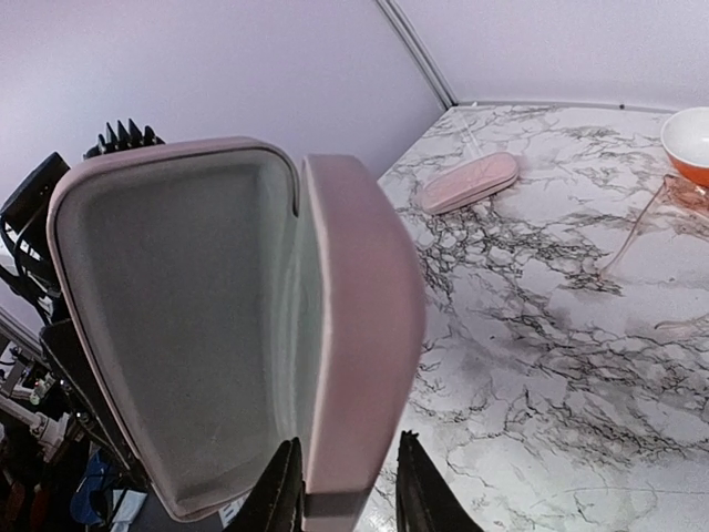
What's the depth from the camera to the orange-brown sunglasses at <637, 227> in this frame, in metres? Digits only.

0.334

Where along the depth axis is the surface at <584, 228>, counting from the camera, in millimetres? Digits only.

385

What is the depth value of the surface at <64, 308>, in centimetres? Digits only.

15.2

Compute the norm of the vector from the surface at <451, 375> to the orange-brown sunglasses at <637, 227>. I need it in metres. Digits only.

0.265

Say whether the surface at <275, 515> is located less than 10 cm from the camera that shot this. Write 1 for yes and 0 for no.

1

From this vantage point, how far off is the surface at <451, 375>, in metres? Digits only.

0.379

